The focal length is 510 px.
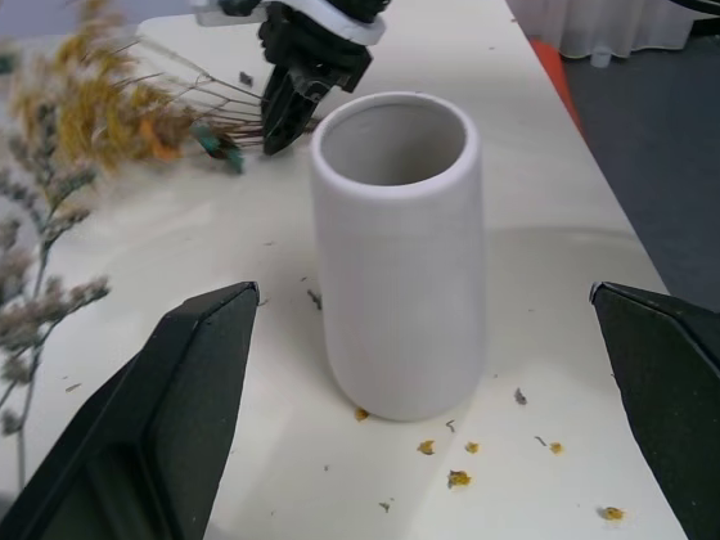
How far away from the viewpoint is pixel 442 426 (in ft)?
0.81

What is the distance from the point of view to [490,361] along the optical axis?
0.862ft

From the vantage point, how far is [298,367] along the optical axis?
0.28 metres

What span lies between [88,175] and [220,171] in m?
0.11

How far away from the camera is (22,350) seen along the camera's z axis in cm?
30.6

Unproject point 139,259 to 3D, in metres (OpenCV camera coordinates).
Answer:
(-0.149, -0.007, 0.346)

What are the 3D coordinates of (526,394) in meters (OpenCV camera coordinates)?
(0.082, 0.062, 0.249)

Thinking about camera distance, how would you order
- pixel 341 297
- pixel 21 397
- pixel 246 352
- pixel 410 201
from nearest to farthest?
1. pixel 246 352
2. pixel 410 201
3. pixel 341 297
4. pixel 21 397

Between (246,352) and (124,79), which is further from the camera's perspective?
(124,79)

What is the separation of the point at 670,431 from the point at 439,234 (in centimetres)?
10.1

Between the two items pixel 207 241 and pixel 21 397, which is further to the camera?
pixel 207 241

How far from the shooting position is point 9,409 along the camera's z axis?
0.28 meters

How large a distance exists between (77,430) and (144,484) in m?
0.01

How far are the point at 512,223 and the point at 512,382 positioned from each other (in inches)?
4.52

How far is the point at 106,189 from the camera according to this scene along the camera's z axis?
0.40 meters

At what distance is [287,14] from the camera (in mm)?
293

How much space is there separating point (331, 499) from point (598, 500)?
0.12m

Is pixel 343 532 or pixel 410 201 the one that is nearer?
pixel 410 201

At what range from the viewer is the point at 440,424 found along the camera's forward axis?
0.25m

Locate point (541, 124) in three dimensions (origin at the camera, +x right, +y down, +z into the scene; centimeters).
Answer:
(14.3, -11.5, 39.2)

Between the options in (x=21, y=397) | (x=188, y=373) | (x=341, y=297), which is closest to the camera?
(x=188, y=373)

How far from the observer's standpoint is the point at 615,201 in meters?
0.33
